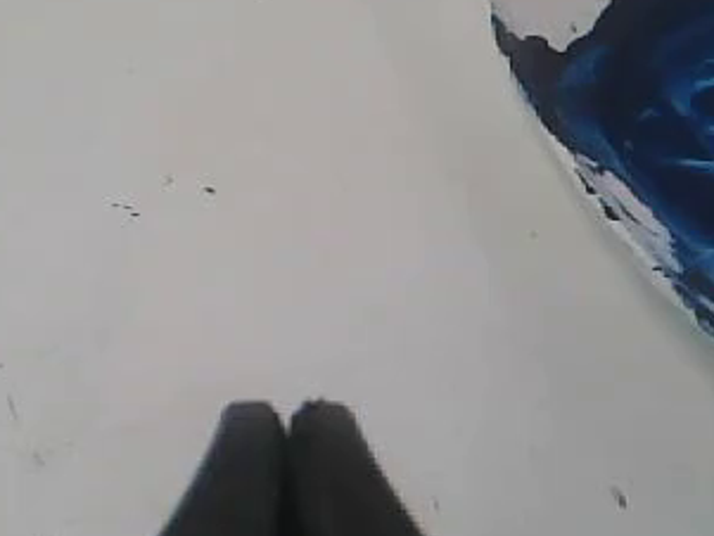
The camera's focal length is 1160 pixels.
Are the camera and the point at (219,271) separated by more than 20 cm? Return a boolean.
Answer: True
In this photo, does the point at (326,250) lie less than 19 cm from the point the shot was taken from? Return a boolean.
Answer: False
How far is the point at (646,93) from me, looking through this camera (centimetres)?
Answer: Around 36 cm.
Of the point at (423,276) and the point at (48,466), which is a longer way from the camera?
Answer: The point at (423,276).
If I drew a straight line from the point at (236,292) to the point at (51,224), how long would it be (centimetres)?
Answer: Around 6 cm.
